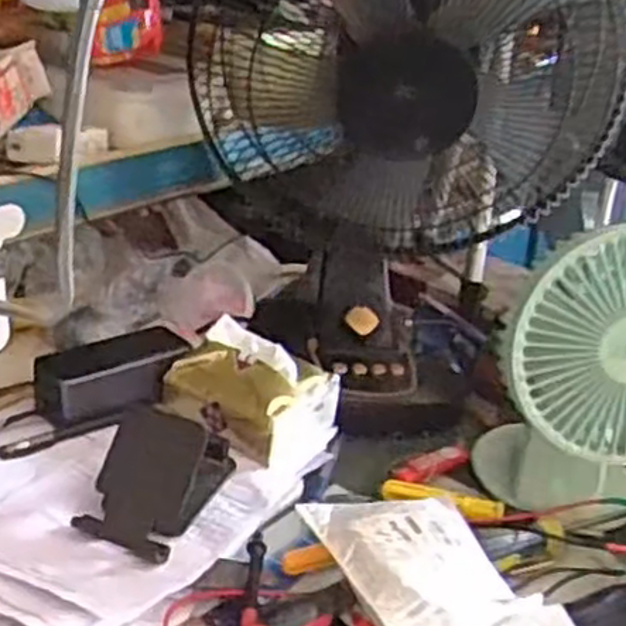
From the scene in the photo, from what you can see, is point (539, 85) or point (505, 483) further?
point (505, 483)

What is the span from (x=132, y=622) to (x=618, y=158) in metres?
0.656

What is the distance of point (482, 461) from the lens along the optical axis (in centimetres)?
82.8

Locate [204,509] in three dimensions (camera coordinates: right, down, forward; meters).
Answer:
(-0.079, 0.142, 0.676)

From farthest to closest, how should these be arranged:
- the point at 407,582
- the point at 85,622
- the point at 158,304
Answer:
the point at 158,304 → the point at 407,582 → the point at 85,622

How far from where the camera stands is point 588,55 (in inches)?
27.46

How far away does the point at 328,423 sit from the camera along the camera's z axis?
2.552 ft

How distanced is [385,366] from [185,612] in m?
0.327

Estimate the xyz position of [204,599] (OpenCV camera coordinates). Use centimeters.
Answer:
(-7.3, 19.2, 62.5)

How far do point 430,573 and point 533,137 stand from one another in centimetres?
33.3

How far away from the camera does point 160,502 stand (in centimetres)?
63.0

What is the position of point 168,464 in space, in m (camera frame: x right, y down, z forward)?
(-0.098, 0.103, 0.636)

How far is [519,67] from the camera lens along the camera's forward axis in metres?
0.719

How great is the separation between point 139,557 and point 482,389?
16.17 inches

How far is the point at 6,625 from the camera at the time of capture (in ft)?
1.861

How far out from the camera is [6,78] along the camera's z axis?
785mm

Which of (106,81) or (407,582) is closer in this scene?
(407,582)

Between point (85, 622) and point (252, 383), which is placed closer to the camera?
point (85, 622)

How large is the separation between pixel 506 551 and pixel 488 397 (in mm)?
221

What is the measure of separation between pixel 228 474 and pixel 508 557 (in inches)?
8.39

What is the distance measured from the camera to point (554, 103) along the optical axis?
71.5 centimetres

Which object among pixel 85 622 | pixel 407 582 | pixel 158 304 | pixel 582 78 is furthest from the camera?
pixel 158 304

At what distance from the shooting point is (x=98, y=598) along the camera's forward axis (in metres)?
0.562
